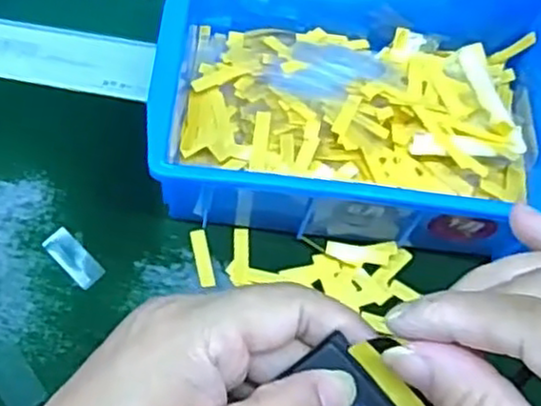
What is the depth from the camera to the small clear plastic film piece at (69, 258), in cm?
33.8
